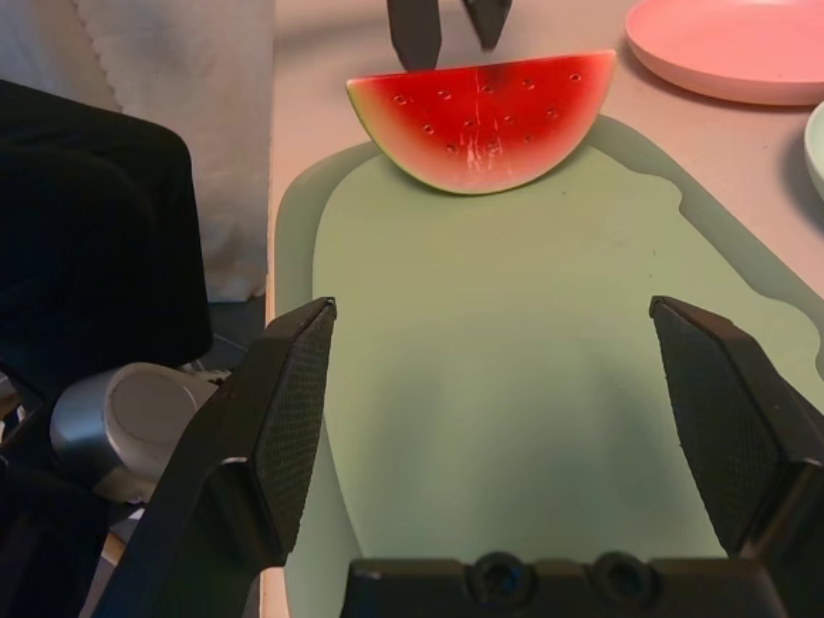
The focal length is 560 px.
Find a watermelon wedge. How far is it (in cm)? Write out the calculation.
Position in the image: (469, 128)
Edges: (375, 140), (594, 116)
Span in the image = sqrt((594 - 375)^2 + (140 - 116)^2) = 220 px
Real span ≈ 11.5 cm
Distance from the camera = focal length * real span / span in the image = 560 * 11.5 / 220 = 29.3 cm
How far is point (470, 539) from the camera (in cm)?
16.7
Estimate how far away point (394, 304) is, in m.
0.241
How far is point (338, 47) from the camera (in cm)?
48.1
